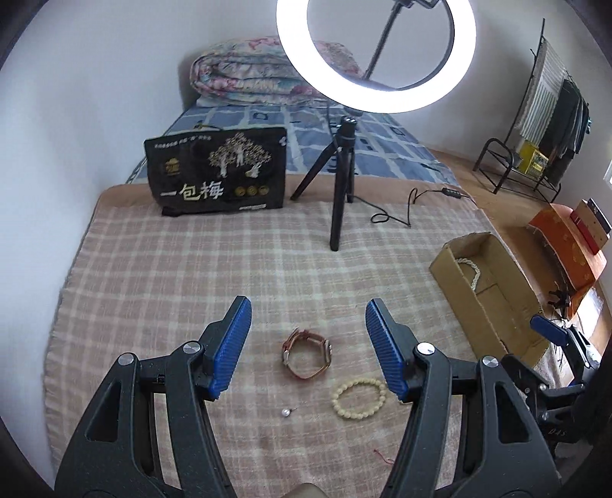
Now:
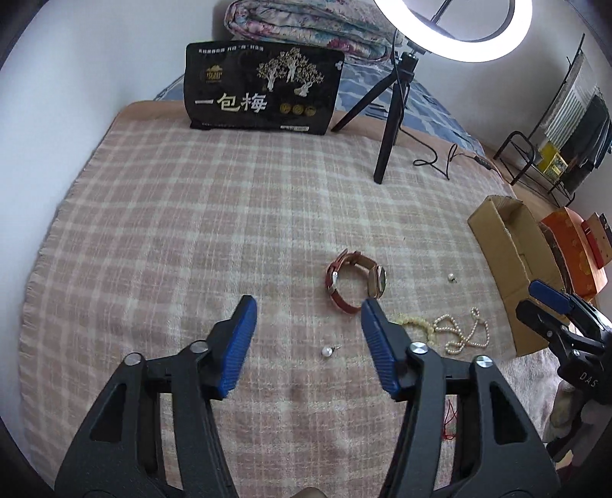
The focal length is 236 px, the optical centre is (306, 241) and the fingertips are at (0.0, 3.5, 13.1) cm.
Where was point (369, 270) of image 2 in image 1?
[320, 342]
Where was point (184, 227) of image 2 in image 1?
[166, 317]
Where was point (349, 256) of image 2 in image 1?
[300, 334]
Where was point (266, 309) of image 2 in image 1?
[235, 382]
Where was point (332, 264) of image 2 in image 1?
[284, 344]
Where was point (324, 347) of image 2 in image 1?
[283, 409]
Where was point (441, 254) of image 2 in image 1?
[396, 312]
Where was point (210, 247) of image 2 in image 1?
[188, 335]
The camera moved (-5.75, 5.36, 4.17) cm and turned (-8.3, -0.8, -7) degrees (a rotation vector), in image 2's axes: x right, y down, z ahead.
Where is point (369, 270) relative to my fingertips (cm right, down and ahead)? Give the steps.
Same point in image 1: (320, 342)
Lens distortion: small
Without the rotation = (320, 342) rotated by (8.3, 0.8, 7) degrees = (313, 305)
Shift in x = 313 − 369 = -56 px
Pixels from centre = 313 − 306 = 7 px
Depth = (focal length × move right − pixels from centre × move ahead) ÷ shift = (236 × (-5.75) − 7 × 4.17) ÷ (-56) = (-1357 − 29.19) ÷ (-56) = -1386.19 ÷ (-56) = 24.8 cm
Right of the camera ≈ 6.8 cm
Down from the camera ≈ 3.1 cm
From the fingertips = (right, down, depth) − fingertips = (6.8, 3.1, 24.8) − (0.0, 3.5, 13.1) = (6.8, -0.4, 11.7) cm
Between the fingers? no
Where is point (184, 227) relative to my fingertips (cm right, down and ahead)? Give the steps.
Same point in image 1: (166, 317)
Lens distortion: too large to triangulate
Estimated depth ≈ 22.5 cm
Right of the camera ≈ -12.8 cm
Down from the camera ≈ -1.5 cm
From the fingertips = (right, down, depth) − fingertips = (-12.8, -1.5, 22.5) − (0.0, 3.5, 13.1) = (-12.8, -5.0, 9.4) cm
Between the fingers? no
